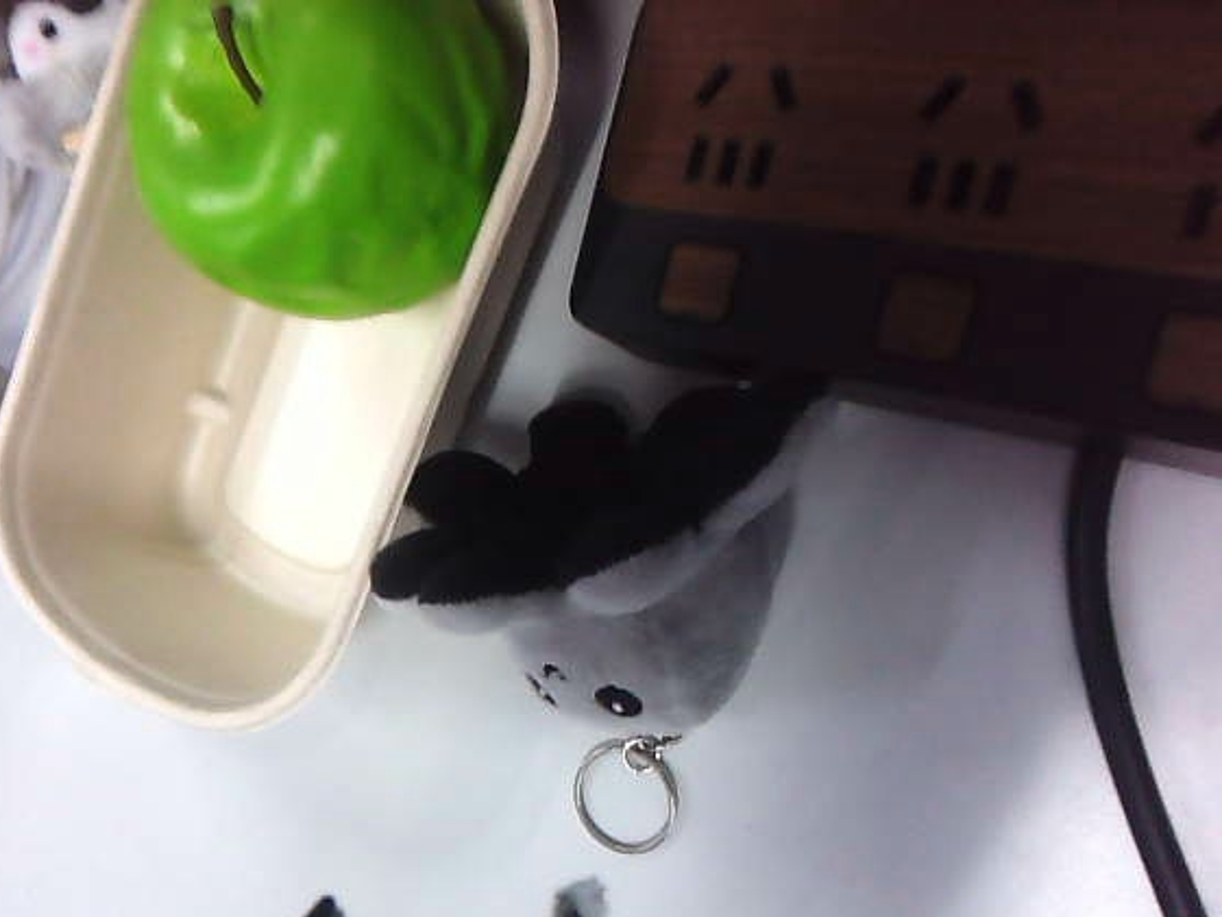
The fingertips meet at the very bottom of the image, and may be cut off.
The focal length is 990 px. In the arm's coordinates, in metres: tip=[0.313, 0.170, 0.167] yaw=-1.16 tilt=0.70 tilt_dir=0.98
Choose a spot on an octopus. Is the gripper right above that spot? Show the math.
Octopus: pixel (667, 610)
Spot straight below the gripper: (756, 705)
Offset right in the image ≈ -0.004 m
Offset up in the image ≈ 0.024 m
Image right, in the arm's axes = (cos(yaw), sin(yaw)) = (cos(-1.16), sin(-1.16)) = (0.399, -0.917)
Image up, in the arm's axes = (-sin(yaw), cos(yaw)) = (0.917, 0.399)
Move = offset right × image right + offset up × image up = -0.004 × (0.399, -0.917) + 0.024 × (0.917, 0.399) = (0.020, 0.013) m
Target = tip + move = (0.313, 0.170) + (0.020, 0.013) = (0.333, 0.183) m
Distance to move = √(0.020² + 0.013²) = 0.024 m
Lined up (within 0.02 m)? 0.024 ≥ 0.02, so no
